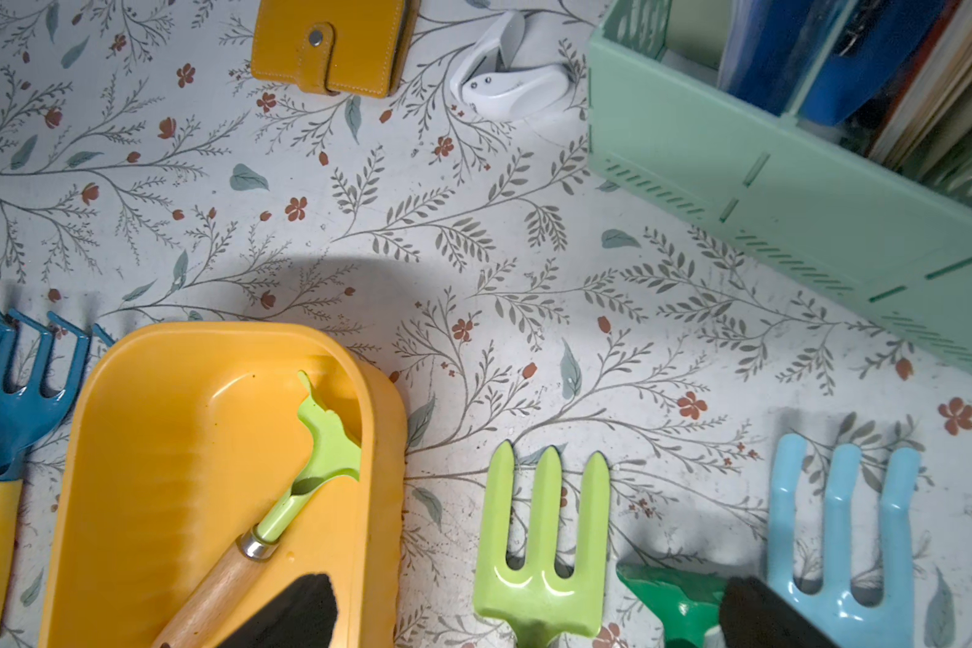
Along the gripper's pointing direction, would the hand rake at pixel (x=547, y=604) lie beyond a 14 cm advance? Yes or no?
No
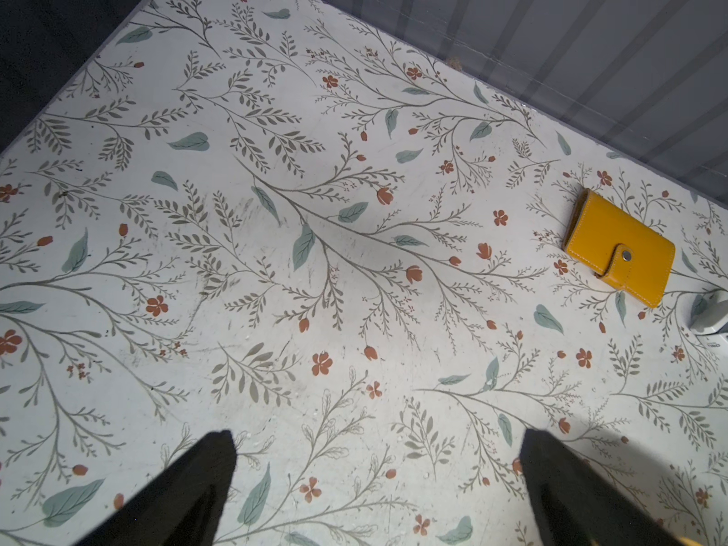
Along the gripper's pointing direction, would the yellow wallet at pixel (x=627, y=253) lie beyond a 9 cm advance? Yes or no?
Yes
